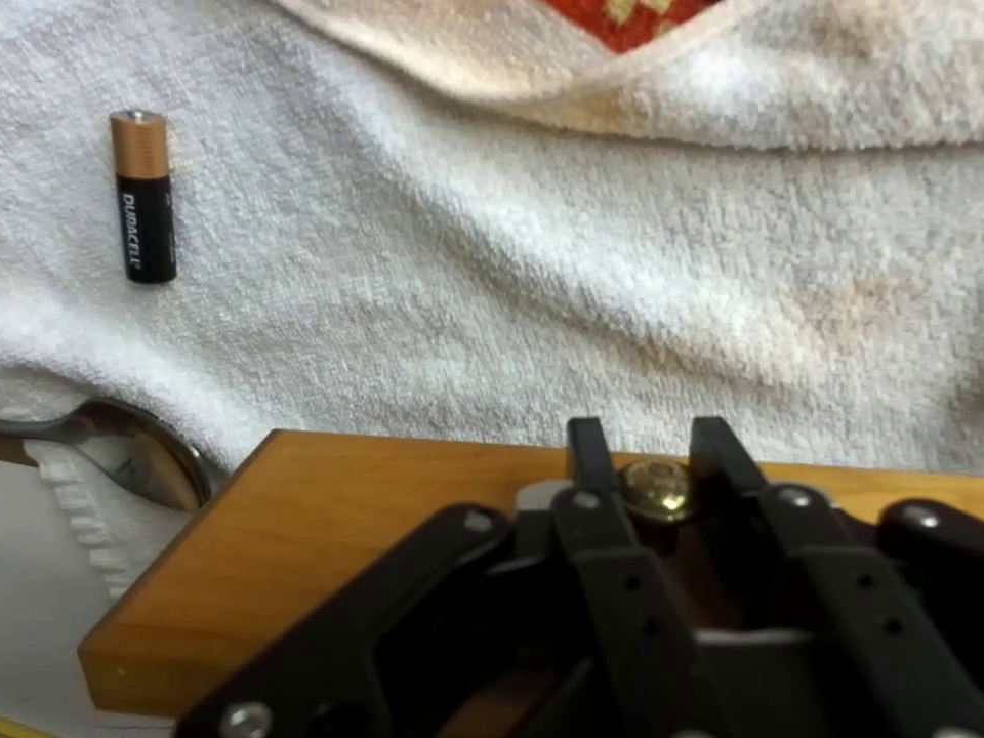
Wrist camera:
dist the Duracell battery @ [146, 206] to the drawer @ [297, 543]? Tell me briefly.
Around 119 millimeters.
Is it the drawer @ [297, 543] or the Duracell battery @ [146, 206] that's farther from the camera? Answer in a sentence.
The Duracell battery sits farther back.
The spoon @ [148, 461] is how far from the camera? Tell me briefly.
Maybe 267 millimeters.
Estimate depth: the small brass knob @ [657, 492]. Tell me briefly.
Somewhere near 145 millimeters.
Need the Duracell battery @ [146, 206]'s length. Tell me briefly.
51 millimeters or so.
